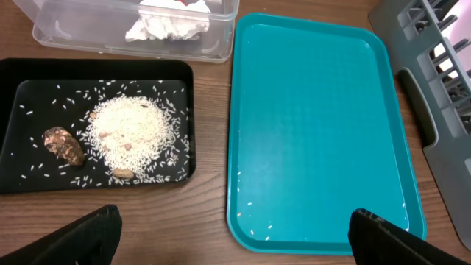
Operator: Which direction and how far sideways to align the fingertips with the shallow black rectangular plastic tray at 32,76? Tell me briefly.
Robot: For the shallow black rectangular plastic tray at 32,76: 30.1 cm left.
Operator: how much further does the gripper need to advance to be level with the shallow black rectangular plastic tray at 32,76
Tell me briefly.
Robot: Estimated 27.8 cm.
